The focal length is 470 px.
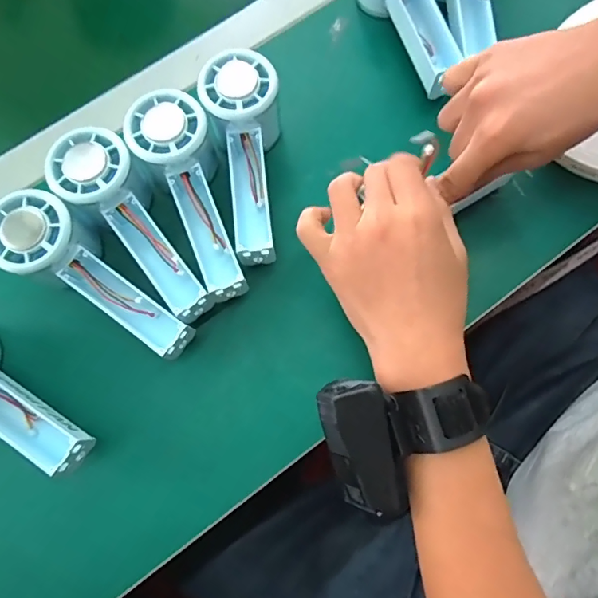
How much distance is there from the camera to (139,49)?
1.071 m

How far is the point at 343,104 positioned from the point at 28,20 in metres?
0.889

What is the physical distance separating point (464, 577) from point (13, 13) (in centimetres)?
119.5

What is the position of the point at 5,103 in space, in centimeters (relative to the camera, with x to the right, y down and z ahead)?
(-63.4, -42.3, 100.7)

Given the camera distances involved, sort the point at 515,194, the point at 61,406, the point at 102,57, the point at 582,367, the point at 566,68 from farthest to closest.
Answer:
the point at 102,57
the point at 582,367
the point at 515,194
the point at 61,406
the point at 566,68

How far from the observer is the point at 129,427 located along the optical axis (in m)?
0.333

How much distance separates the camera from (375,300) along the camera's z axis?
0.893ft

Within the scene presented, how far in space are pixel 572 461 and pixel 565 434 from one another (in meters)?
0.036

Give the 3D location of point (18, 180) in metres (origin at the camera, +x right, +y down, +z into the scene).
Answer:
(-0.228, -0.096, 0.379)

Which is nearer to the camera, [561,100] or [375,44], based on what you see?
[561,100]

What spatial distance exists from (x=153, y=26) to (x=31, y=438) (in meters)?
1.032

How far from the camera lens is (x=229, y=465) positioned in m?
0.334

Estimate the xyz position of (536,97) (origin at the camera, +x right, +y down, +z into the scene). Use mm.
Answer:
(137, -116, 269)

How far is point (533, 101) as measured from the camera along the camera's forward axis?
0.885 ft

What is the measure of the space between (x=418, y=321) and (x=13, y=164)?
35.2 cm

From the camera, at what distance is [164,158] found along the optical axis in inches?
12.69

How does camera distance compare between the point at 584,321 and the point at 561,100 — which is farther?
the point at 584,321

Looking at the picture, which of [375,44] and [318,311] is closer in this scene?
[318,311]

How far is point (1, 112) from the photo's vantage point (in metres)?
1.009

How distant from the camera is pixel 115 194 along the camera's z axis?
0.323m

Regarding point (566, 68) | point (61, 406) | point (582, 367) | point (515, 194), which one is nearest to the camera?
point (566, 68)

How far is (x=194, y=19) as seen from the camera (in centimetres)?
106.9

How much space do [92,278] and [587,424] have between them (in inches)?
15.11
